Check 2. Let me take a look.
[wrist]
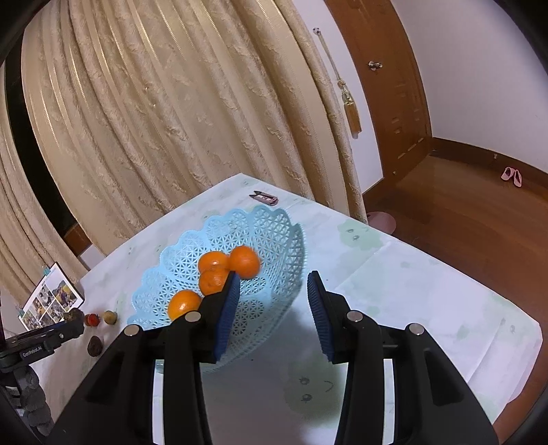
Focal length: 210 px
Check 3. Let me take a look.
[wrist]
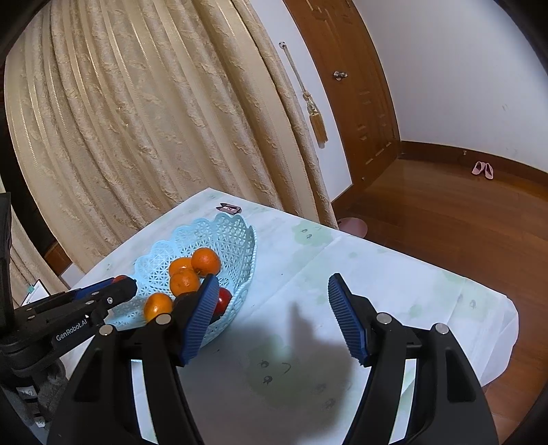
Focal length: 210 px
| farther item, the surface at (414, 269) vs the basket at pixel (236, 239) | the basket at pixel (236, 239) |
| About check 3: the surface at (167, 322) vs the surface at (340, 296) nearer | the surface at (167, 322) |
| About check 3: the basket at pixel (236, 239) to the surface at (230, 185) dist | 644mm |
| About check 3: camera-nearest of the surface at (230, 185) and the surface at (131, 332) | the surface at (131, 332) |
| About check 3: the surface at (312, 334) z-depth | 155mm |
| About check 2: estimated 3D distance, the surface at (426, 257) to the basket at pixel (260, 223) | 194mm |
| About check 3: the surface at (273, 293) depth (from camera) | 208mm |
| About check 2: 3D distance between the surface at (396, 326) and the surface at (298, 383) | 88mm |
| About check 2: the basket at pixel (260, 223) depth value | 259mm |
